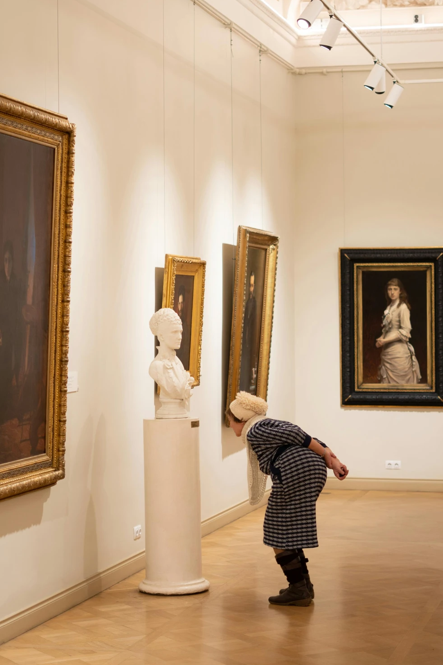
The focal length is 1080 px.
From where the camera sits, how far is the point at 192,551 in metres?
9.58

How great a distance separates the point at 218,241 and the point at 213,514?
10.4ft

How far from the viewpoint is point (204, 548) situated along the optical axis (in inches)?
460

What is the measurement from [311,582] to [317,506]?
4.79 meters

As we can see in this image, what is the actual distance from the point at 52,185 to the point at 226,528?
5.84m

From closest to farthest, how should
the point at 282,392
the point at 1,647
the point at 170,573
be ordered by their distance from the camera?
1. the point at 1,647
2. the point at 170,573
3. the point at 282,392

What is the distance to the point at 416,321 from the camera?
1586 cm

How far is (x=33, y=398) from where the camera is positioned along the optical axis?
835 cm

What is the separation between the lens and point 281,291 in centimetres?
1569

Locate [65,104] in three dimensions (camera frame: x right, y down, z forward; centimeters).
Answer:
(-129, -190, 896)

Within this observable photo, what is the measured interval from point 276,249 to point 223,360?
6.90 feet

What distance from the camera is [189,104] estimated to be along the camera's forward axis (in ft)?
38.7

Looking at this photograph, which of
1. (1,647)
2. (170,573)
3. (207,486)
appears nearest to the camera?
(1,647)

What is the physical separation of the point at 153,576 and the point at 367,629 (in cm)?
210

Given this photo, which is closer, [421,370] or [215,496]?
[215,496]

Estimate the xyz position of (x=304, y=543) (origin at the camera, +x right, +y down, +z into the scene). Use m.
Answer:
(0.69, 1.76, 9.10)

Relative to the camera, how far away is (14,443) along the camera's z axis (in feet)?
26.5

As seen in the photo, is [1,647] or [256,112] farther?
[256,112]

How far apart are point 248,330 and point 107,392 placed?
13.2 ft

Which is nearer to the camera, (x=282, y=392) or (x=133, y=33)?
(x=133, y=33)

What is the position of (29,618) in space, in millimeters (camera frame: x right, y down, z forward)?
(-1477, 2194, 8457)

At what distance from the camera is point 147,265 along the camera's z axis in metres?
10.7

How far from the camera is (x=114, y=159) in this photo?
32.4 ft
